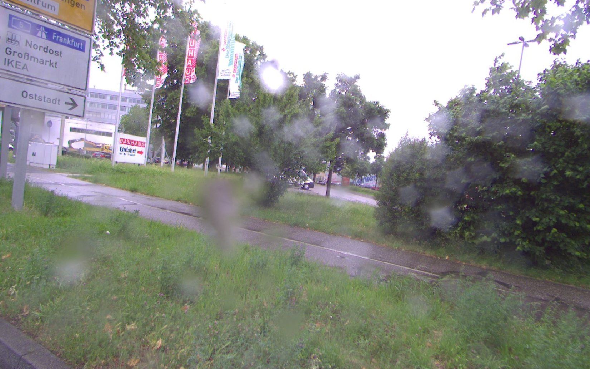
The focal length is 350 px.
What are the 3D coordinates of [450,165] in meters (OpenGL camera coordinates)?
(4.04, 0.48, -9.15)

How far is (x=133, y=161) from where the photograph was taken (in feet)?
86.2

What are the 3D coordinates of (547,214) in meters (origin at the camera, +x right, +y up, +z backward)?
(5.38, -0.62, -7.53)

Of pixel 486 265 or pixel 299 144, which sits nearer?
pixel 486 265

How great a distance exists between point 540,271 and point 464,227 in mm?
1898

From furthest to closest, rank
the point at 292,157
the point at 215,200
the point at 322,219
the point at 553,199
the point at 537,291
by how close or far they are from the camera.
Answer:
the point at 215,200, the point at 292,157, the point at 322,219, the point at 553,199, the point at 537,291

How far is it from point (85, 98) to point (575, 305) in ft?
32.7

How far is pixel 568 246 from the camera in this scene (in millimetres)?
7329

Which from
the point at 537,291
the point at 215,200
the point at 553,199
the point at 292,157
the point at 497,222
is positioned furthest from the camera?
the point at 215,200

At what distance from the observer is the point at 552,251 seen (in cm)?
884

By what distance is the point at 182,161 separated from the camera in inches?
2250

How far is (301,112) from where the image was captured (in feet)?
39.3

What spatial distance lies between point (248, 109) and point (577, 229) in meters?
9.94

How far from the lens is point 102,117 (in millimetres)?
7637

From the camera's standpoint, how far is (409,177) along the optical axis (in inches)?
372

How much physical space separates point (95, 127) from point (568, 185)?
10143mm

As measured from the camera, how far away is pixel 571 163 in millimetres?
7385

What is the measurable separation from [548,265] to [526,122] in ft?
10.0

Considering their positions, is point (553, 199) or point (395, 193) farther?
point (395, 193)

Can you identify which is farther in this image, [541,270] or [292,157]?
[292,157]

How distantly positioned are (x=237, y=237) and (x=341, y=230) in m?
3.41

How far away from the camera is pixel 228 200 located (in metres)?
14.2

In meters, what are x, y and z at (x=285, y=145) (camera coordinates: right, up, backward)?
(-0.36, 1.40, -13.26)
